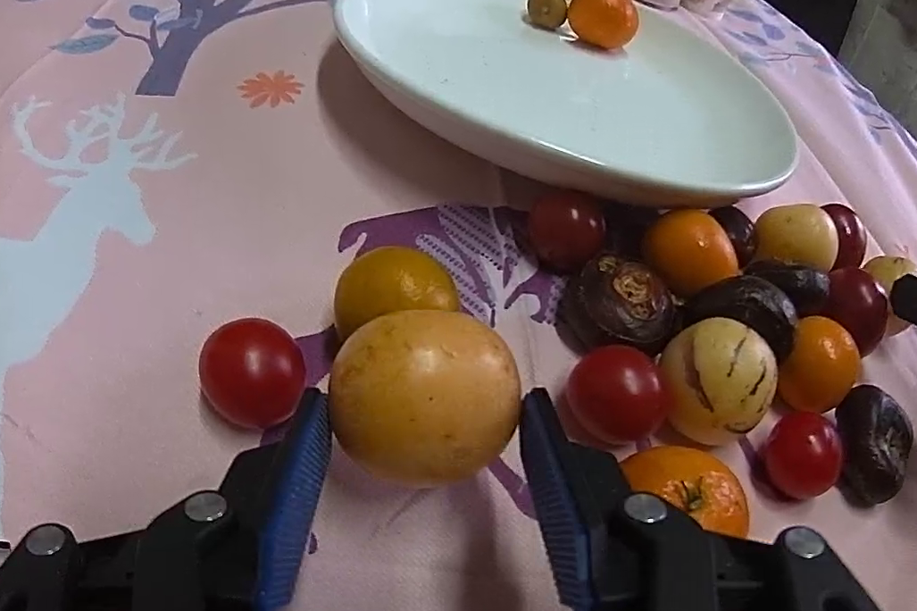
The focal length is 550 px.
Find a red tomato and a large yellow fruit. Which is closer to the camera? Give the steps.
Red tomato: at (254, 371), depth: about 13.6 cm
Large yellow fruit: at (425, 396), depth: about 10.8 cm
Comparison: 10.8 < 13.6
Answer: large yellow fruit
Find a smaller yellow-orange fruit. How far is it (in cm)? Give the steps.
Location: (396, 288)
Endpoints: (334, 300), (447, 272)
Span in pixels = sqrt((447 - 334)^2 + (300 - 272)^2) = 116 px
Actual span: about 3.3 cm
Distance = focal length * actual span / span in pixels = 550 * 3.3 / 116 = 15.6 cm
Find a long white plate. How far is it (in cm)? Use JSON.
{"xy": [477, 92], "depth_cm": 26.0}
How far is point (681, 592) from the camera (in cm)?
5.5
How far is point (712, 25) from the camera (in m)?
0.45
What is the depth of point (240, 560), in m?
0.07
